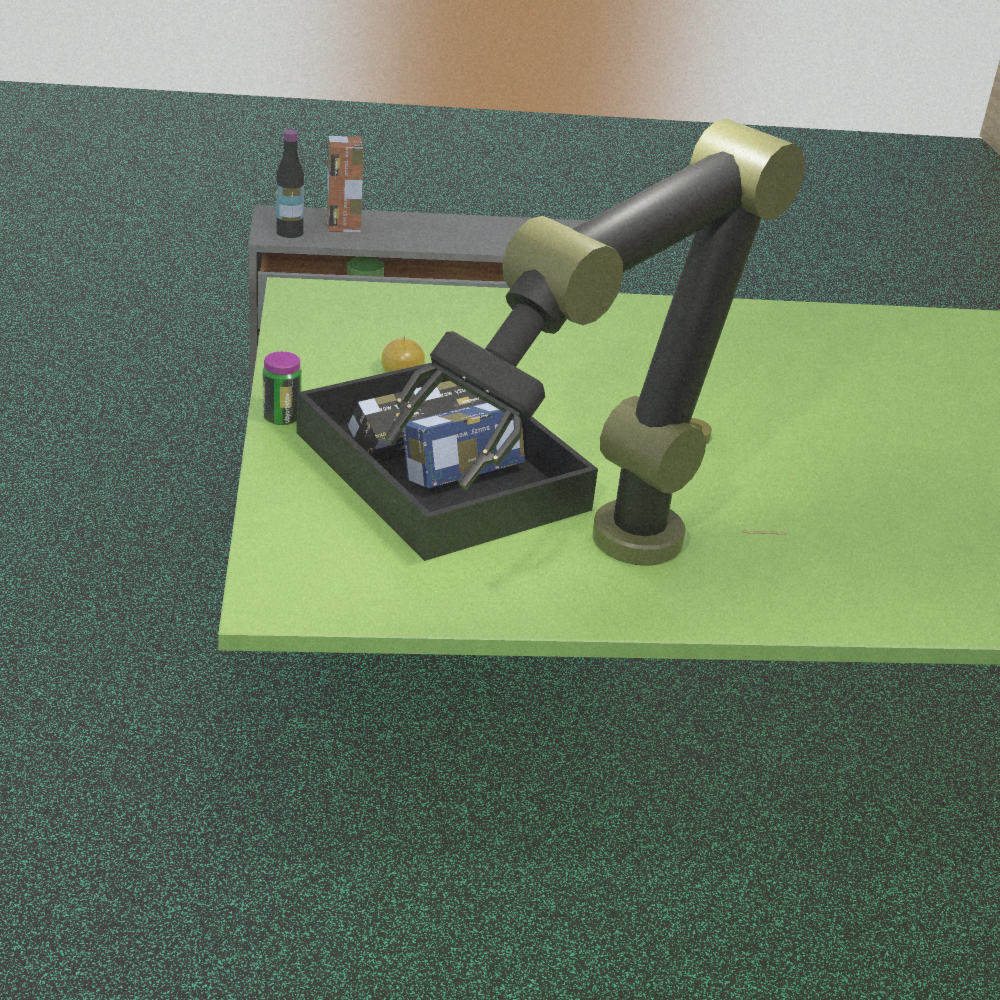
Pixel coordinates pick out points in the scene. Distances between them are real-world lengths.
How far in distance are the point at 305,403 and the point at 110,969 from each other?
1.030 metres

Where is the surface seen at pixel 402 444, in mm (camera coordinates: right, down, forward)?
(-152, -87, 2298)

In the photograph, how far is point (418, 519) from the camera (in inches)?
82.14

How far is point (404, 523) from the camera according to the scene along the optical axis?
212.6 centimetres

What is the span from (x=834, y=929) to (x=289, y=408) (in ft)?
4.530

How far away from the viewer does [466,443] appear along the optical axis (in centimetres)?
224.8

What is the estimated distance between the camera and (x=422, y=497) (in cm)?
223.8

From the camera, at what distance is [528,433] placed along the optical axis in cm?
233.4

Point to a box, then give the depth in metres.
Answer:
(454, 444), 2.236 metres

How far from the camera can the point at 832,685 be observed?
10.878ft

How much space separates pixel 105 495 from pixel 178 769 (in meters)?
1.032

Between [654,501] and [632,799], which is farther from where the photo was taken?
[632,799]

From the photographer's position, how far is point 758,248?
5470 millimetres

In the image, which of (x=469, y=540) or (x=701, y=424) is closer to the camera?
(x=469, y=540)

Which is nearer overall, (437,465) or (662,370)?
(662,370)

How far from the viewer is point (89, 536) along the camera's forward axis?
140.16 inches

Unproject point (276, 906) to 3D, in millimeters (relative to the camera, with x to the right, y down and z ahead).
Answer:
(-402, 730, 2645)

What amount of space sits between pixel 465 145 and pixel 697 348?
4.357m
